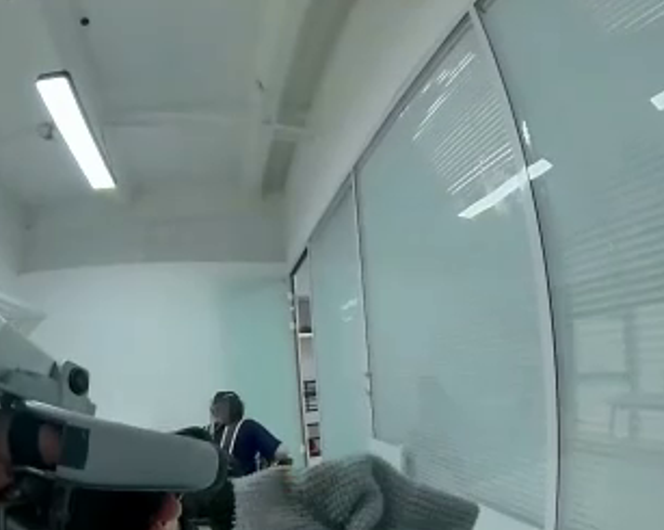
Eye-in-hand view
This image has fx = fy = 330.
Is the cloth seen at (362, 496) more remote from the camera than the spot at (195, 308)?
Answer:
No
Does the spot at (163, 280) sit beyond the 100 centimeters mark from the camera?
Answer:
Yes
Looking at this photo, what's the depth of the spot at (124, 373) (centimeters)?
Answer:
284.8
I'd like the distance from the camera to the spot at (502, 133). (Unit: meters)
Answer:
0.896
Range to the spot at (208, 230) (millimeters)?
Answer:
3607
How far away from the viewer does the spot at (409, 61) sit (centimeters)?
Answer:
141.2
